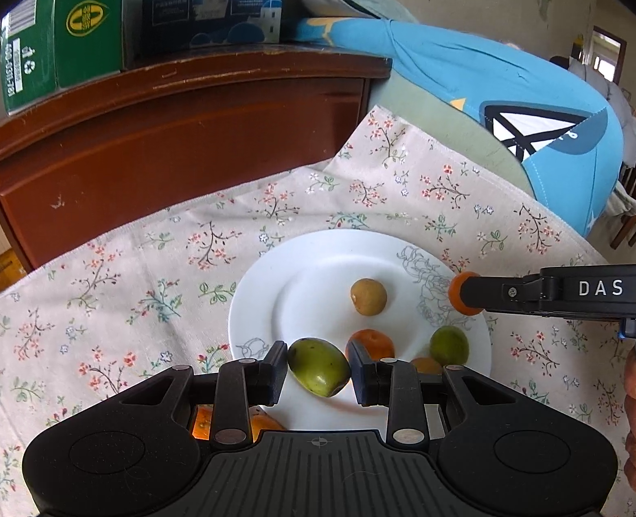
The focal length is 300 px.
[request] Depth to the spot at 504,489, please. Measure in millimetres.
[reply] 34mm.
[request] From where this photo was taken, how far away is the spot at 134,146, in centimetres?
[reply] Looks like 22.7cm.
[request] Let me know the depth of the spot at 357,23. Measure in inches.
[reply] About 13.4in from the camera.
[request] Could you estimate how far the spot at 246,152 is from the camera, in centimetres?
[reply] Close to 31.1cm.
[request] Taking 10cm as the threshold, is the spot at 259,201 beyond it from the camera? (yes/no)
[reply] yes
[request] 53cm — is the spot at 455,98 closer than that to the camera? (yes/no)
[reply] yes
